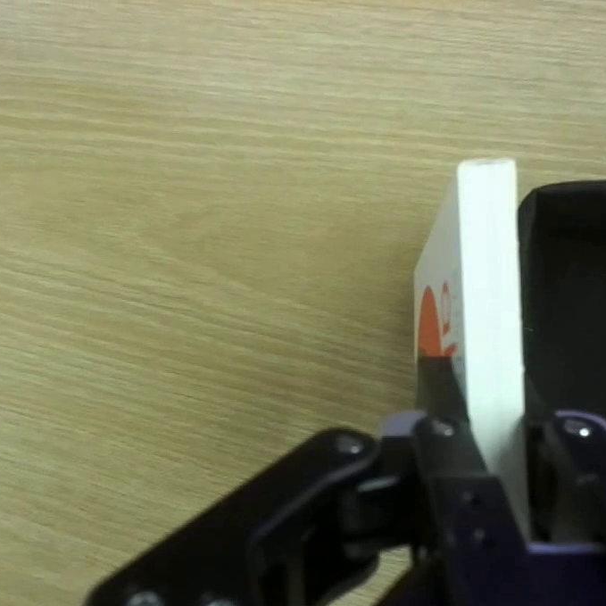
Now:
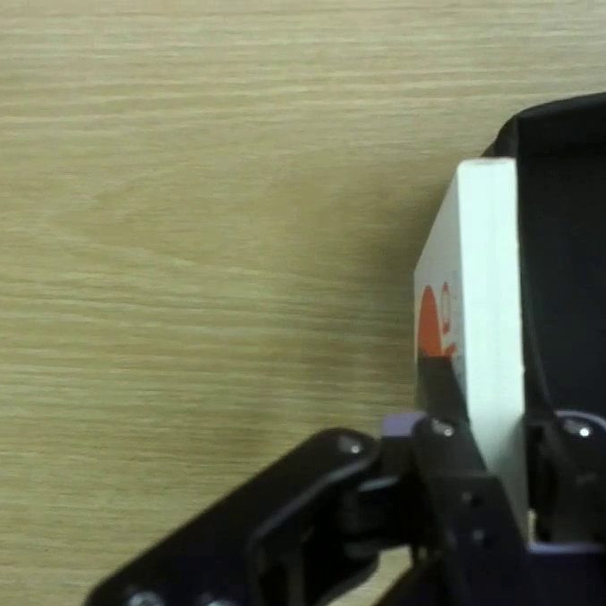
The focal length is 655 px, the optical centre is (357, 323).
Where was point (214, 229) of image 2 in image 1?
[273, 261]
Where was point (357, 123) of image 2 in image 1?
[422, 181]
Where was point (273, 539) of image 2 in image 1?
on the gripper
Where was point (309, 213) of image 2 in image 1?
[361, 260]
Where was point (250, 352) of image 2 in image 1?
[283, 381]
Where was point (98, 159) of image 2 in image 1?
[186, 182]
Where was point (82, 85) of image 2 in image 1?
[185, 115]
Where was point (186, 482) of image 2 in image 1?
[205, 489]
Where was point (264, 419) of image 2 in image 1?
[284, 447]
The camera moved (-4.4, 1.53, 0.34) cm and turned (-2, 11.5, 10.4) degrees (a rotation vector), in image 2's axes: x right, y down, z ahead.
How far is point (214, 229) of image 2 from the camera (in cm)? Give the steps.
Same point in image 1: (273, 261)
Lens distortion: small
Corrected for the turn = (273, 261) rotated by (2, -11.5, -10.4) degrees = (121, 264)
Disparity in x = 121 - 214 = -93 px
Pixels from centre = 121 - 357 = -236 px
Depth = (focal length * move right - pixels from centre * move ahead) / disparity = (655 * (-4.4) - (-236) * 0.34) / (-93) = (-2882 - (-80.24)) / (-93) = -2801.76 / (-93) = 30.1 cm
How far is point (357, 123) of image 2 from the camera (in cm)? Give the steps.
Same point in image 1: (422, 181)
Lens distortion: small
Corrected for the turn = (422, 181) rotated by (2, -11.5, -10.4) degrees = (262, 159)
Disparity in x = 262 - 357 = -95 px
Pixels from centre = 262 - 357 = -95 px
Depth = (focal length * move right - pixels from centre * move ahead) / disparity = (655 * (-4.4) - (-95) * 0.34) / (-95) = (-2882 - (-32.3)) / (-95) = -2849.7 / (-95) = 30.0 cm
